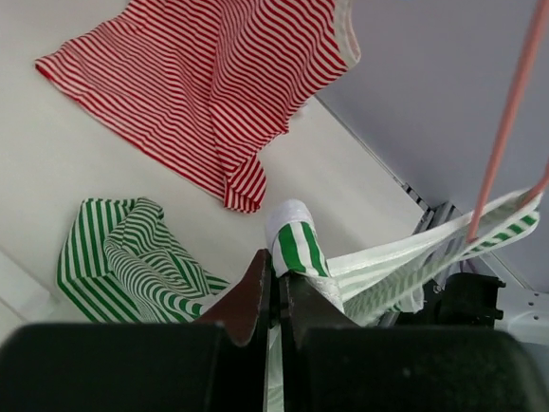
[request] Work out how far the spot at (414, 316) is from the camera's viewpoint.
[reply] 55.3 cm
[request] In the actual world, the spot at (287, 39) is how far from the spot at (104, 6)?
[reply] 33.7 cm
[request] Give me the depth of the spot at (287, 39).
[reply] 44.6 cm
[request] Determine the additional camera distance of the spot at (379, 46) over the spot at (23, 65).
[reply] 19.4 cm
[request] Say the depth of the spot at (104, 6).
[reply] 58.8 cm
